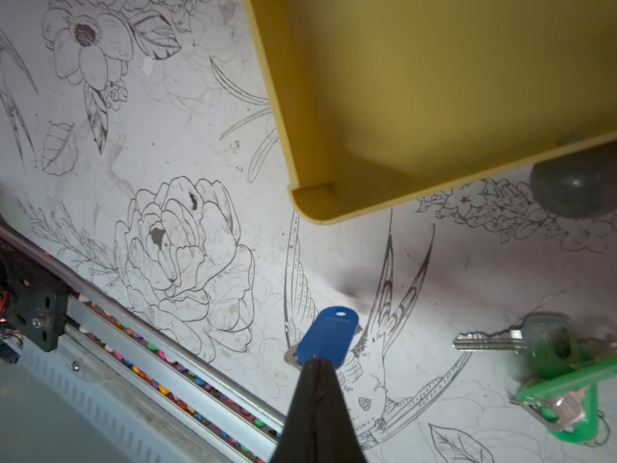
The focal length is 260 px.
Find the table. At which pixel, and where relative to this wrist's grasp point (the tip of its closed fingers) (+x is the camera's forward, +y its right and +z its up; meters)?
[193,132], offset (0.087, -0.084, 0.114)

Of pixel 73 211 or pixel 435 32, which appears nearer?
pixel 435 32

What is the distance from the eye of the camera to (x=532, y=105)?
114mm

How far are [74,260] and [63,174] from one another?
7.2 cm

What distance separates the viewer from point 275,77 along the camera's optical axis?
0.10 meters

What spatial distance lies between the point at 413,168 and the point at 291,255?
88 millimetres

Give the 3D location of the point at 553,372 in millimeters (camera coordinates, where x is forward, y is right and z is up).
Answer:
(124, 121, -64)

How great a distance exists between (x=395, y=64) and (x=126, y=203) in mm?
216

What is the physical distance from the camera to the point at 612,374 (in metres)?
0.11

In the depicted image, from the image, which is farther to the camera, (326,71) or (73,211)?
(73,211)

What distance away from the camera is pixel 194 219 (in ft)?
0.63

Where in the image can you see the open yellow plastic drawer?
(313,200)

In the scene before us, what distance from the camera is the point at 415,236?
5.60 inches

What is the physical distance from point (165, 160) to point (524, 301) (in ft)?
0.78

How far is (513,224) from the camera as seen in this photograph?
12.6cm

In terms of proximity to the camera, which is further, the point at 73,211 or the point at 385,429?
the point at 73,211

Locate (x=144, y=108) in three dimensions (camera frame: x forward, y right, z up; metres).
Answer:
(0.194, -0.120, 0.084)

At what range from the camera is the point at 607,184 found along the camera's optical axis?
0.276ft

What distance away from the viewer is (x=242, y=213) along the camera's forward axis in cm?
17.8
